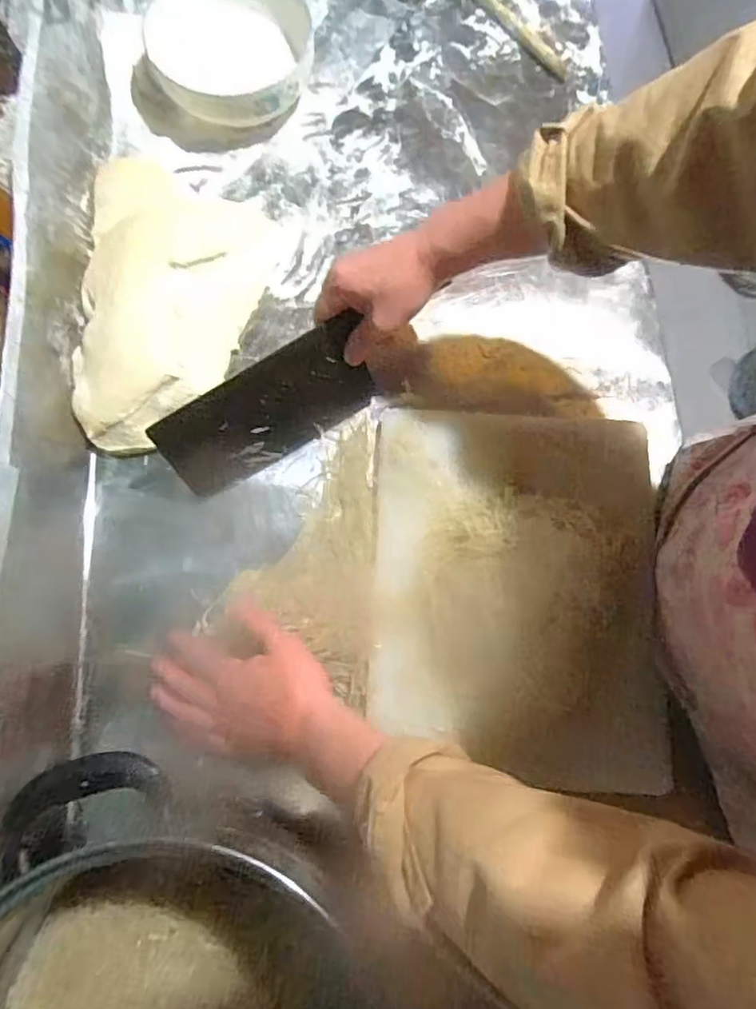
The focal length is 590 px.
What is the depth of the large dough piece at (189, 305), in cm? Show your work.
Endpoints: (153, 161), (116, 455)
Actual size: about 30.6 cm
Size in the image = sqrt((153 - 116)^2 + (455 - 161)^2) = 296 px
Depth = focal length * actual size / size in the image = 590 * 30.6 / 296 = 61.0 cm
